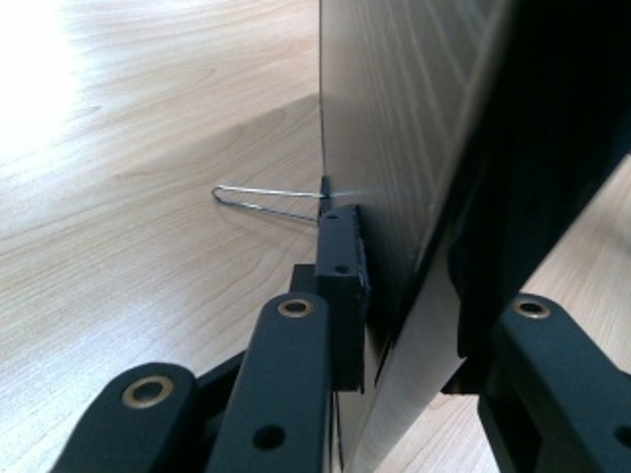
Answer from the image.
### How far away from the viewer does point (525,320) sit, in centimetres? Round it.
7 centimeters

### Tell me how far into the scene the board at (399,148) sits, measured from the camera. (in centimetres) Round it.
7 centimeters

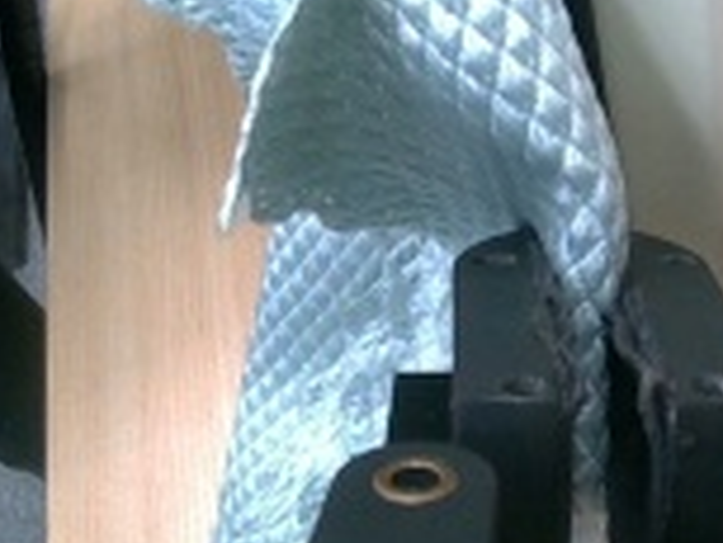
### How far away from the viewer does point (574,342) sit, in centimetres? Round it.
9 centimeters

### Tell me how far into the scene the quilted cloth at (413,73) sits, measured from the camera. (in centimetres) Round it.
9 centimeters

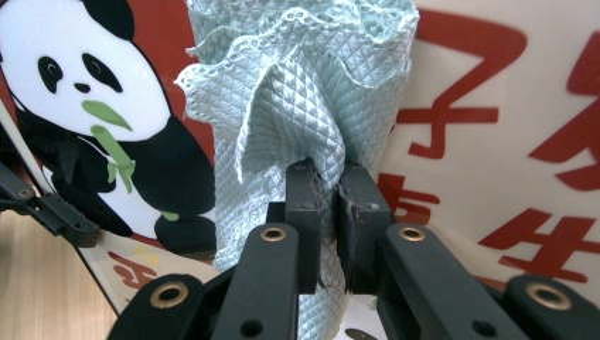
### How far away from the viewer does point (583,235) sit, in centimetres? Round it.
10 centimeters

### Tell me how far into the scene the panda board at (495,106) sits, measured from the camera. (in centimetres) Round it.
8 centimeters

